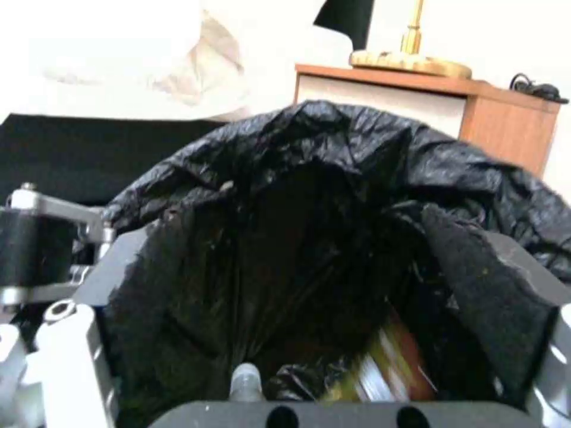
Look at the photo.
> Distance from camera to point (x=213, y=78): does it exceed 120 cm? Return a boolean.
False
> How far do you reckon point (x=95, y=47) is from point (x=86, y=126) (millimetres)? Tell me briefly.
Between point (x=95, y=47) and point (x=86, y=126), the distance is 106 mm.
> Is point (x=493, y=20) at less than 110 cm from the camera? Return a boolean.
True
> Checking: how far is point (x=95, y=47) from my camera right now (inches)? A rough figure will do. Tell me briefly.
The depth of point (x=95, y=47) is 19 in.
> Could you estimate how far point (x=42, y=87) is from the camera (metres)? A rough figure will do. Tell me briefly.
Point (x=42, y=87) appears at a camera distance of 0.46 m.
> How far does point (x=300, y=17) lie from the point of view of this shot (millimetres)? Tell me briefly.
The z-distance from the camera to point (x=300, y=17) is 719 mm.
